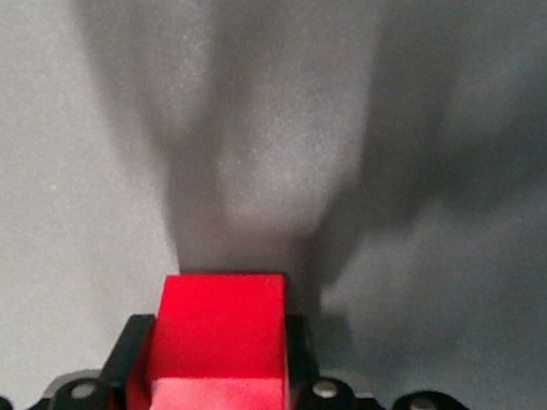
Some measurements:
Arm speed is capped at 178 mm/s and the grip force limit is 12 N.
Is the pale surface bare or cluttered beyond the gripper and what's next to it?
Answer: Bare, with only shadows
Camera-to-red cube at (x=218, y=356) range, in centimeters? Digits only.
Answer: 14.4
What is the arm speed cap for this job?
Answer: The arm speed is capped at 178 mm/s.
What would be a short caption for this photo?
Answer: Red block at the gripper
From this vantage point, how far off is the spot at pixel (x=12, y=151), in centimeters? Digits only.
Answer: 15.0
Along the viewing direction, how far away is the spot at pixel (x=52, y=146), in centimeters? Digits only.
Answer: 14.8
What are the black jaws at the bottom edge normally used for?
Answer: Gripping and holding objects
